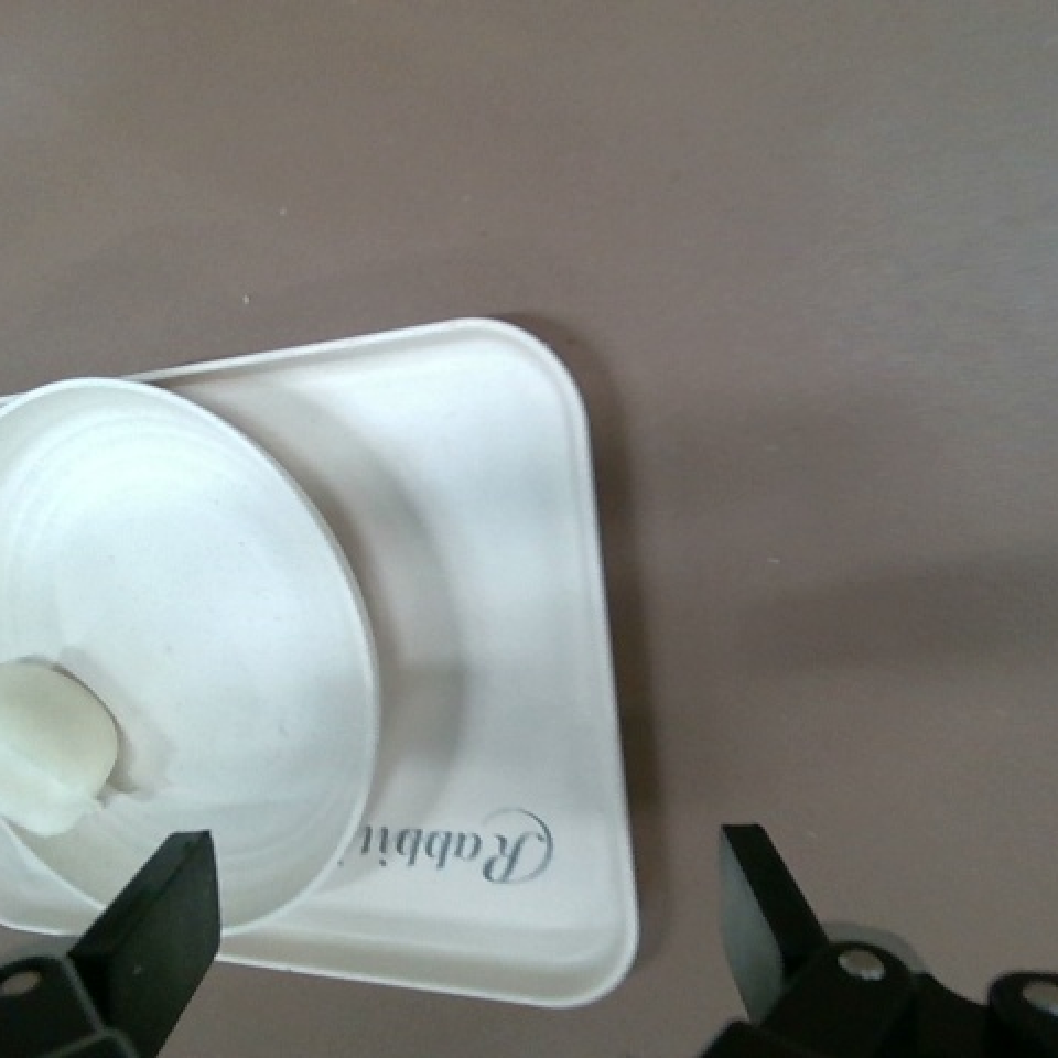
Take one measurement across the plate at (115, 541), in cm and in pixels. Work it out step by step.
Physical size ≈ 20.5 cm
Edge pixels: (8, 403), (300, 896)
Size in pixels = √((300 - 8)² + (896 - 403)²) = 573 px
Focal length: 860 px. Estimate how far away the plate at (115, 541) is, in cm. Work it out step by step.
Depth = focal length × physical size / size in pixels = 860 × 20.5 / 573 = 30.8 cm
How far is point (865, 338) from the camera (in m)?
0.226
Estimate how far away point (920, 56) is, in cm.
21.2
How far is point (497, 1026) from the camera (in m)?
0.303
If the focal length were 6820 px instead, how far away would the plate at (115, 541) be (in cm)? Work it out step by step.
Depth = focal length × physical size / size in pixels = 6820 × 20.5 / 573 = 244.0 cm
